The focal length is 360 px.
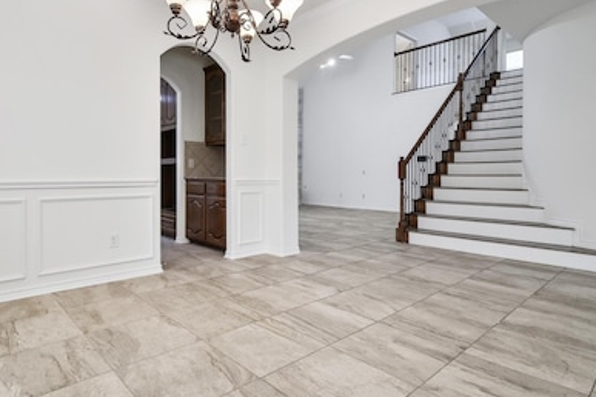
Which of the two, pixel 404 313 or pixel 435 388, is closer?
pixel 435 388

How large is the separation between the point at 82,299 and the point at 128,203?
3.08ft

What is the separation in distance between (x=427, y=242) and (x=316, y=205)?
5.91 meters

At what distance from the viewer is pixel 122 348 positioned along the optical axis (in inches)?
79.1

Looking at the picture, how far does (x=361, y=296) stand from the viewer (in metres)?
3.08

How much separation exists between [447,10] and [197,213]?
12.2 feet

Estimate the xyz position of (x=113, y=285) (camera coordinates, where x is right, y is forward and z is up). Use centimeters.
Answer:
(-170, 308, -78)

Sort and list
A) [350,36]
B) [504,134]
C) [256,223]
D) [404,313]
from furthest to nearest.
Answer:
1. [504,134]
2. [256,223]
3. [350,36]
4. [404,313]

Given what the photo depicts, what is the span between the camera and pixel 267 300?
9.43 ft

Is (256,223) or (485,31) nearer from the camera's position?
(256,223)

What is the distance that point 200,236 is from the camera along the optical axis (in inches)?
191

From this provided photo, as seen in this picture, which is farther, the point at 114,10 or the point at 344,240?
the point at 344,240

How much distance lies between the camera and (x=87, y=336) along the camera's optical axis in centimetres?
213

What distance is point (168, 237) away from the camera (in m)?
5.48

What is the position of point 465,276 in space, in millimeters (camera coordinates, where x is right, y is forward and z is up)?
(1593, 3787, -742)

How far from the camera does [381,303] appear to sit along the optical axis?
2926 millimetres

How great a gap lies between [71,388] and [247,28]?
2.32m

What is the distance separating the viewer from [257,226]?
14.7 ft

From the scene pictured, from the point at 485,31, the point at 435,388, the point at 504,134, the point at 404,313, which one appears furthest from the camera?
the point at 485,31

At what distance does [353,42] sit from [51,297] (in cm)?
374

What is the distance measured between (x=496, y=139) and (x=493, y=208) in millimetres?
1776

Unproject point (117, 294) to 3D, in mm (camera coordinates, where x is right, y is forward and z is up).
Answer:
(-1533, 2864, -800)

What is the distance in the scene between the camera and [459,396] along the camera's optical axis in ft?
5.90
